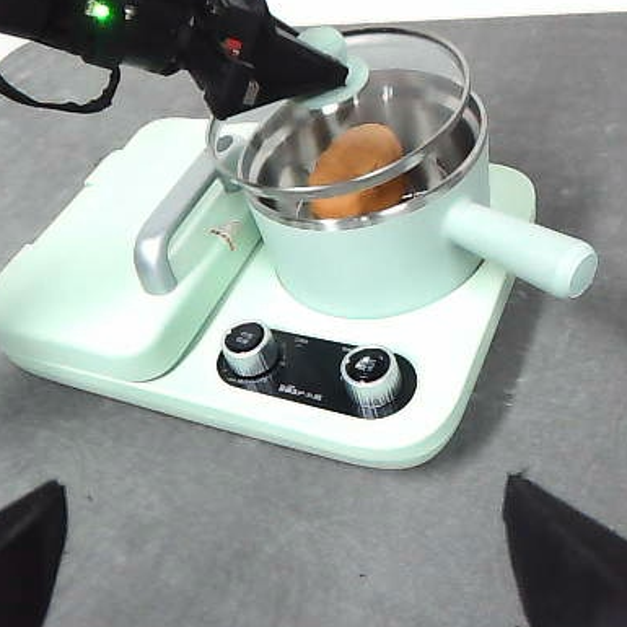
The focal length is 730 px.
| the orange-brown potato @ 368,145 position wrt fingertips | Right 5 cm, up 1 cm and forward 36 cm. |
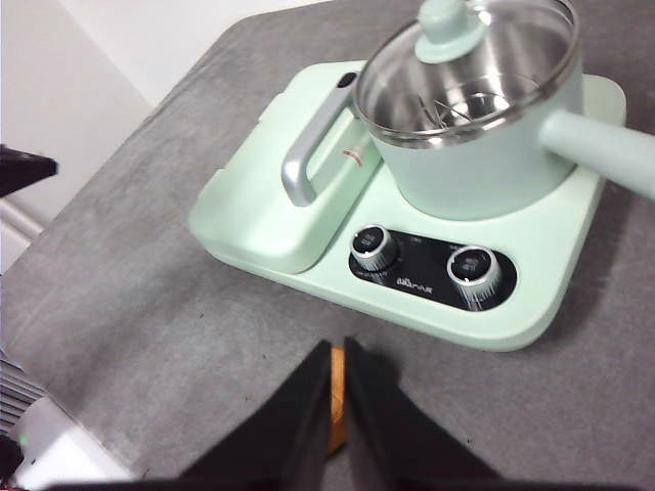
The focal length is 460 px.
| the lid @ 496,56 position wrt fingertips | Right 11 cm, up 8 cm and forward 25 cm. |
